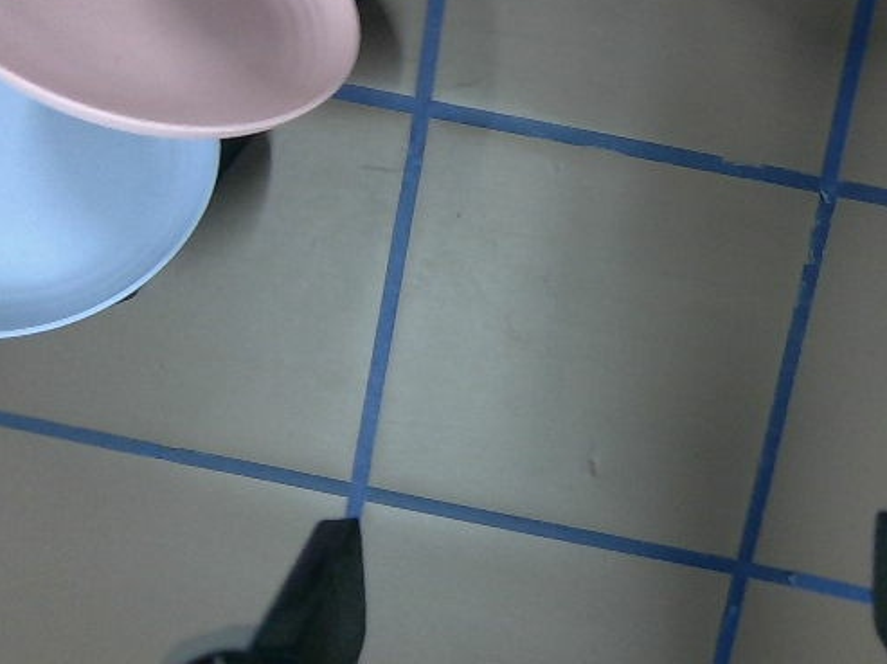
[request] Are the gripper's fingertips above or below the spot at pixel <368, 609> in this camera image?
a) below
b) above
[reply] b)
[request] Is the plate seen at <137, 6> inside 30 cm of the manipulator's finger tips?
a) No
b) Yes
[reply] a)
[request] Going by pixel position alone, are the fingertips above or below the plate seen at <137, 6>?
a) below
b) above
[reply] a)
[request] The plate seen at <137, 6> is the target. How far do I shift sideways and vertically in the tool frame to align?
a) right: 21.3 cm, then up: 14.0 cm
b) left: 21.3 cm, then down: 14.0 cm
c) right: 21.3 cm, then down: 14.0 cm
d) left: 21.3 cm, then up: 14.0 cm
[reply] d)
